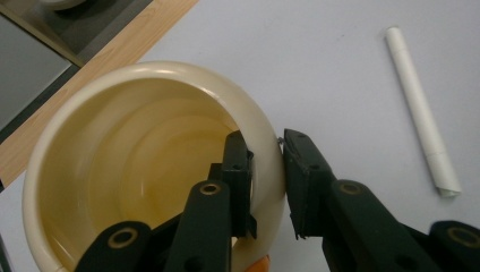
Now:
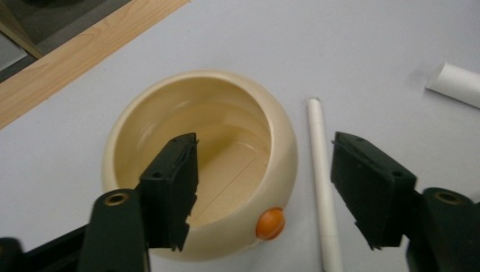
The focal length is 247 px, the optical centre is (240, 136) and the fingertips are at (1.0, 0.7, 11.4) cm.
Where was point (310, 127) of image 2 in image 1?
[393, 56]
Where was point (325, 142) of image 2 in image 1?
[414, 67]
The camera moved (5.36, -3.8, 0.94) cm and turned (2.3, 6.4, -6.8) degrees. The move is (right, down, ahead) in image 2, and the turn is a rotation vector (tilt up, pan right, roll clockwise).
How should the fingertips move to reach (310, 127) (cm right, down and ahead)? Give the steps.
In image 1: (393, 56)
Lens distortion: small
Without the rotation = (393, 56) rotated by (-2.3, -6.4, 6.8) degrees = (363, 87)
Shift in x = 363 − 310 = 53 px
Pixels from centre = 363 − 240 = 123 px
Depth = (focal length × move right − pixels from centre × move ahead) / shift = (247 × 5.36 − 123 × 0.94) / 53 = (1323.92 − 115.62) / 53 = 1208.3 / 53 = 22.8 cm
Right of the camera = (x − centre x) × depth / focal length = (310 − 240) × 22.8 / 247 = 6.5 cm
Down from the camera = (y − centre y) × depth / focal length = (127 − 136) × 22.8 / 247 = -0.8 cm
Offset = (right, down, depth) − fingertips = (6.5, -0.8, 22.8) − (1.0, 0.7, 11.4) = (5.5, -1.5, 11.4) cm
Is that point where the fingertips would close? no
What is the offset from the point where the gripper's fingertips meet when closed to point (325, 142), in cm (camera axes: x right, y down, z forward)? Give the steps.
In image 1: (414, 67)
Lens distortion: small
Without the rotation = (414, 67) rotated by (-2.3, -6.4, 6.8) degrees = (380, 100)
Shift in x = 380 − 325 = 55 px
Pixels from centre = 380 − 240 = 140 px
Depth = (focal length × move right − pixels from centre × move ahead) / shift = (247 × 5.36 − 140 × 0.94) / 55 = (1323.92 − 131.6) / 55 = 1192.32 / 55 = 21.7 cm
Right of the camera = (x − centre x) × depth / focal length = (325 − 240) × 21.7 / 247 = 7.5 cm
Down from the camera = (y − centre y) × depth / focal length = (142 − 136) × 21.7 / 247 = 0.5 cm
Offset = (right, down, depth) − fingertips = (7.5, 0.5, 21.7) − (1.0, 0.7, 11.4) = (6.5, -0.2, 10.3) cm
Is that point where the fingertips would close? no
